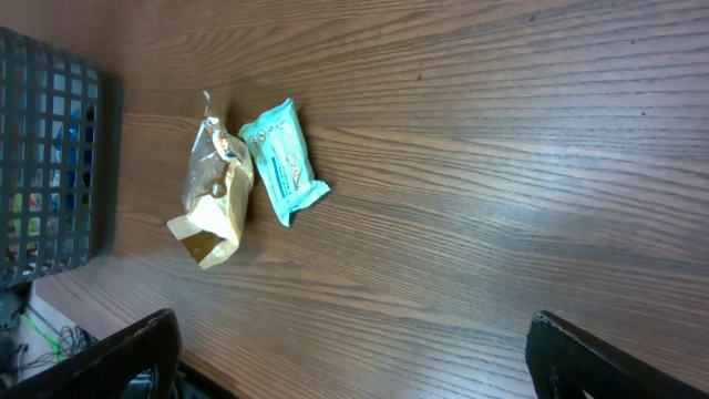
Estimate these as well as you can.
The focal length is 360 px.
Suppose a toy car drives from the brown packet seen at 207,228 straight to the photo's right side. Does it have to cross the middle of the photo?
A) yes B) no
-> A)
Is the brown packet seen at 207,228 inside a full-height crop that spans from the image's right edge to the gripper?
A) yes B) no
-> B)
